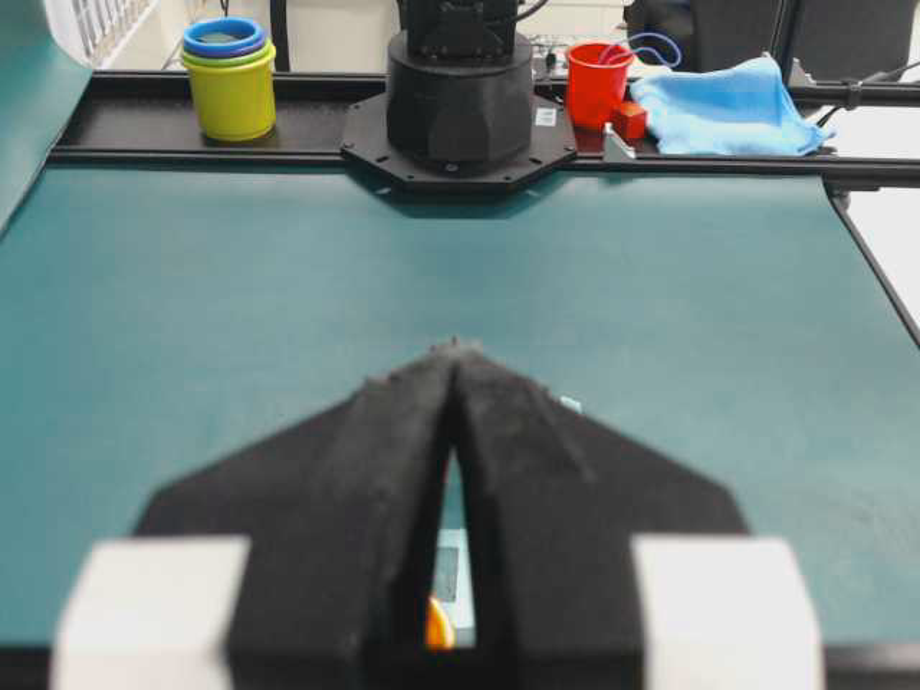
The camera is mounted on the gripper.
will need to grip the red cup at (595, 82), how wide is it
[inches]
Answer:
2.0 inches
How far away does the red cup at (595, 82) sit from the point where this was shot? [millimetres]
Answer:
787 millimetres
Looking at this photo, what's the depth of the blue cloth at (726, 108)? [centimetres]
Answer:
83.7 centimetres
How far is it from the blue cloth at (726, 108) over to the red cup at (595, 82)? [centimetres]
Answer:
13.8 centimetres
